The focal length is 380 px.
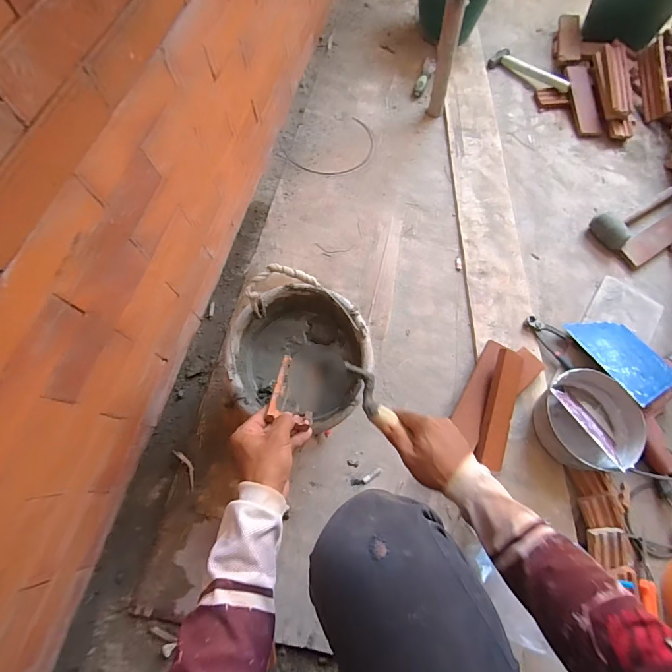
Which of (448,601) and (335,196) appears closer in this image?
(448,601)

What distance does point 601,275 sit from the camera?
2.817ft

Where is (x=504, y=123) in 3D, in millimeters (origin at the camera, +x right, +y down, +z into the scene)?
(490, -619, 1024)

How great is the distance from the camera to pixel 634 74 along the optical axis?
1.017 m

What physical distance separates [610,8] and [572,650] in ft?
5.030

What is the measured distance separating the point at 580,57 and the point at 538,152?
36.7 centimetres

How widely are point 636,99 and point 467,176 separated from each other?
1.999 feet

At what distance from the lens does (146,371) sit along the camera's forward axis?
27.65 inches

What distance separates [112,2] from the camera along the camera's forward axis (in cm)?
43.3

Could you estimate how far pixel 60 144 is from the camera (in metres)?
0.424

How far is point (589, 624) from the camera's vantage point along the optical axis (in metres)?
0.337

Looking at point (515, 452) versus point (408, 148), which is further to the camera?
point (408, 148)

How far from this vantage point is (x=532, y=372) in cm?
76.6

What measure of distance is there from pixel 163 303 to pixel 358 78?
0.895 meters

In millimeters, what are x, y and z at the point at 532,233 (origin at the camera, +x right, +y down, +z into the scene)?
(507, -266, 917)

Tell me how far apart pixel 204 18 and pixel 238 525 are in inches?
28.95

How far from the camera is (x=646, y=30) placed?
3.223 feet

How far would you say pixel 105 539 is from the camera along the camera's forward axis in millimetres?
718

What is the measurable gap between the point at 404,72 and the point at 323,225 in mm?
602

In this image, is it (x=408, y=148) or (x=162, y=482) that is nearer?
(x=162, y=482)

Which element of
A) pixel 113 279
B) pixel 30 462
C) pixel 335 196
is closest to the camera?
pixel 30 462

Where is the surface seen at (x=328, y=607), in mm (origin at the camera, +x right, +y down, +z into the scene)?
(-4, 235, 346)

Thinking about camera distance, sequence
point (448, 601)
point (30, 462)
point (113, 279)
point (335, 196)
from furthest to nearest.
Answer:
1. point (335, 196)
2. point (113, 279)
3. point (30, 462)
4. point (448, 601)
